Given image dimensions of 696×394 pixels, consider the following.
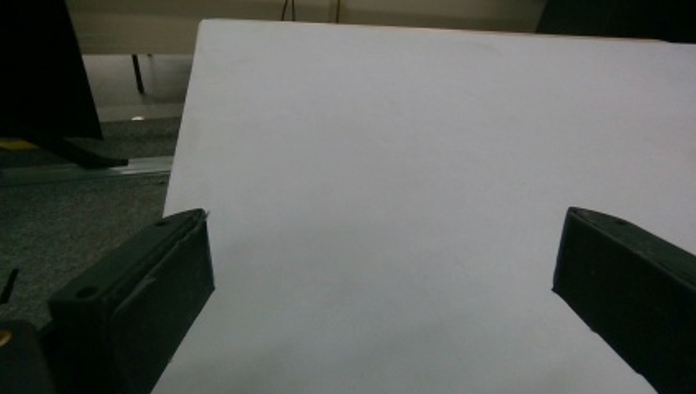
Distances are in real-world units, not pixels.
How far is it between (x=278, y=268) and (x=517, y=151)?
0.202 meters

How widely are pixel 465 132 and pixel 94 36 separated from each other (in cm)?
106.0

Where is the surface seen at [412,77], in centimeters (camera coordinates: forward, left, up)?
(34.7, -6.3, 11.7)

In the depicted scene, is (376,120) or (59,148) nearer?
(376,120)

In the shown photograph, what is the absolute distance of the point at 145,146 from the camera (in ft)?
3.405

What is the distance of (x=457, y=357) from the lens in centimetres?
14.4

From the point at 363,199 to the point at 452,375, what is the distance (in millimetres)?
103

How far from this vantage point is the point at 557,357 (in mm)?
149

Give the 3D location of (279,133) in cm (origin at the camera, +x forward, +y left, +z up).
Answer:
(24.7, 4.7, 4.4)

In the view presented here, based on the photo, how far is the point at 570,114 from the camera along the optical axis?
32.9cm

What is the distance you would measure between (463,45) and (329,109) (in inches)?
10.05

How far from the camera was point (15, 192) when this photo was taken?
849 millimetres

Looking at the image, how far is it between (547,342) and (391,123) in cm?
17.9

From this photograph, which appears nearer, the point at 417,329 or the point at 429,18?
the point at 417,329

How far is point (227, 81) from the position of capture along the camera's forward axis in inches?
11.66

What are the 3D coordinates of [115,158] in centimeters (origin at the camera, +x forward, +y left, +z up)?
(97.4, 64.0, 10.7)

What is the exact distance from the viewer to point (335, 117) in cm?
27.3

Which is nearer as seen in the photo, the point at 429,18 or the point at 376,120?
the point at 376,120

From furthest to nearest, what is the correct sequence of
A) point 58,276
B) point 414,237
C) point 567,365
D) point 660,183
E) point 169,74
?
point 169,74 > point 58,276 > point 660,183 > point 414,237 > point 567,365

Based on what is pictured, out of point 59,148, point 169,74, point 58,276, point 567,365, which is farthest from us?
point 169,74

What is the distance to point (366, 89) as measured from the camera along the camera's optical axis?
0.316 metres

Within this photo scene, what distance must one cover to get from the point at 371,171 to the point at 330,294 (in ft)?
0.311

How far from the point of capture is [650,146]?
11.74 inches
